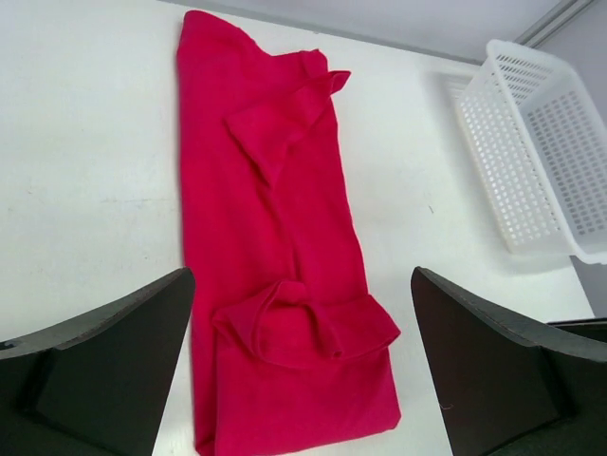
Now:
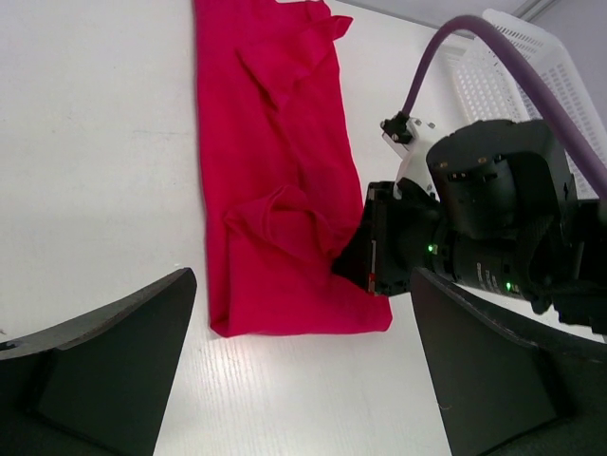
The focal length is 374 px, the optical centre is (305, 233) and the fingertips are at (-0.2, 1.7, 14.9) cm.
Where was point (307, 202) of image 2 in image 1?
[305, 294]
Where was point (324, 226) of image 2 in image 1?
[324, 322]
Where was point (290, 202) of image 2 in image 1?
[285, 298]
